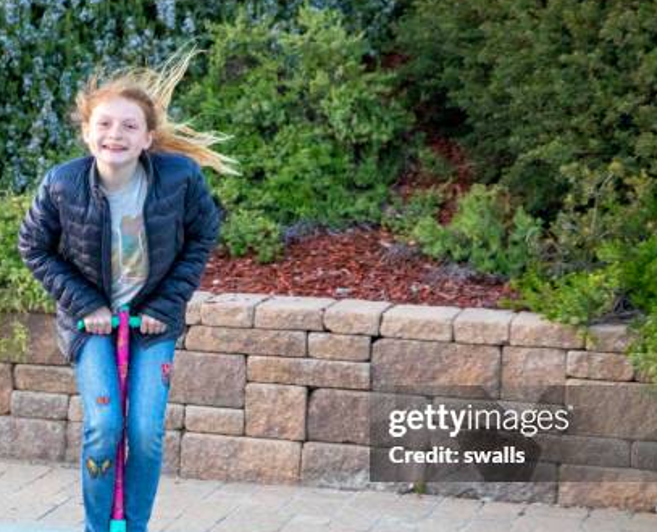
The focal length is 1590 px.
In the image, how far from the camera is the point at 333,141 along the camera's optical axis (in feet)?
28.0

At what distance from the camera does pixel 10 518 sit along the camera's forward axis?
20.8 ft

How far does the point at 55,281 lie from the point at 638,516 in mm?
2996

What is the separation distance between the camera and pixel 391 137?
8523 millimetres

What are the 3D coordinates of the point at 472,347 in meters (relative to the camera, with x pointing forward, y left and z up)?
(6.81, -0.61, -0.35)

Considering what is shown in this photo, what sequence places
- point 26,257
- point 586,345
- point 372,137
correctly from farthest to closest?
point 372,137 → point 586,345 → point 26,257

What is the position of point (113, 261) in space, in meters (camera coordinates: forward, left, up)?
(4.82, 0.65, 0.01)

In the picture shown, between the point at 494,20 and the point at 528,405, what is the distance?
2.35 metres

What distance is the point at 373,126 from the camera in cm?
840

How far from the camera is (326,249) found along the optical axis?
789cm

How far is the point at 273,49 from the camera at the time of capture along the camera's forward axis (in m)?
8.83

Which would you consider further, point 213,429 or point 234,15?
point 234,15

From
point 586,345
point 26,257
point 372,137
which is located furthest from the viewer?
point 372,137

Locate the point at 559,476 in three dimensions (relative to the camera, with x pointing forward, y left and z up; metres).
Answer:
(6.82, -0.99, -0.90)

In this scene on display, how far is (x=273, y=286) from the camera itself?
7460 millimetres

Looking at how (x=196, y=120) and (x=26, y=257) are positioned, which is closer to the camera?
(x=26, y=257)

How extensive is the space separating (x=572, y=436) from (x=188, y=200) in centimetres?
255

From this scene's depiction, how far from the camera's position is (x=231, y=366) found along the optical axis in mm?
7014

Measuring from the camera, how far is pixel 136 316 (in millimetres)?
4787

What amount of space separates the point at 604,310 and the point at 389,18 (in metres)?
3.27

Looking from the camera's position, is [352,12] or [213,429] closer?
[213,429]

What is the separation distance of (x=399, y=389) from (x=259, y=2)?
3.19m

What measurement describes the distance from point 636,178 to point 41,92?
3.24m
